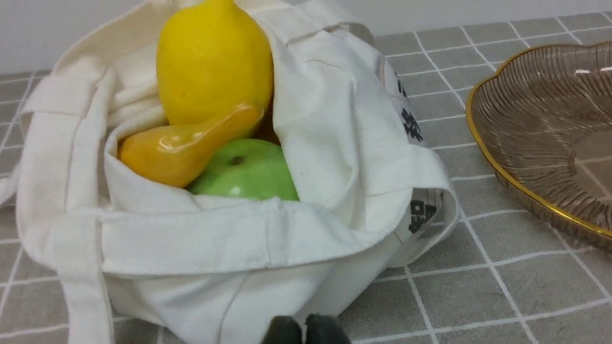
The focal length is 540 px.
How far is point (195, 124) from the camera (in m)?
0.274
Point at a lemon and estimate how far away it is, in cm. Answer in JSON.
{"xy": [213, 48], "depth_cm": 26.0}
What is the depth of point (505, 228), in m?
0.335
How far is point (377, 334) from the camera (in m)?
0.282
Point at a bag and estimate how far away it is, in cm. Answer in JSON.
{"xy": [206, 264], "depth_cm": 22.6}
